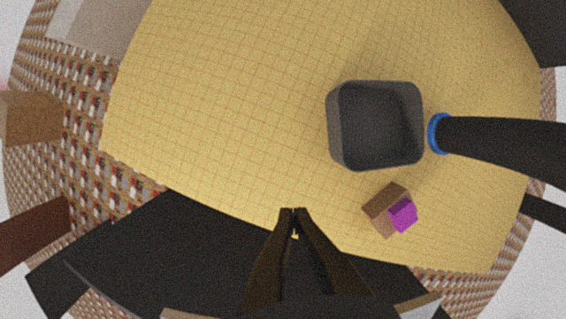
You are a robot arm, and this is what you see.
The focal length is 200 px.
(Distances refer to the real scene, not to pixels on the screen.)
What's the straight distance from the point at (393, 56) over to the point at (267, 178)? About 332mm apart.
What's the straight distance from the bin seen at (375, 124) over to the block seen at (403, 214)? About 163mm apart.
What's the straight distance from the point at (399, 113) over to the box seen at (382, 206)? About 172mm apart.
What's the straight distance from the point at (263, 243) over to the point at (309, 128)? About 598mm apart.
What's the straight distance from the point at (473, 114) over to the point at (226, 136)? About 574mm apart.
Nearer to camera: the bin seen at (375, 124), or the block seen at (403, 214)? The closer one is the block.
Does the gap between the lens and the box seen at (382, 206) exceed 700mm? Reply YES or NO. NO.
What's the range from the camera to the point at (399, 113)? Maybe 330mm.
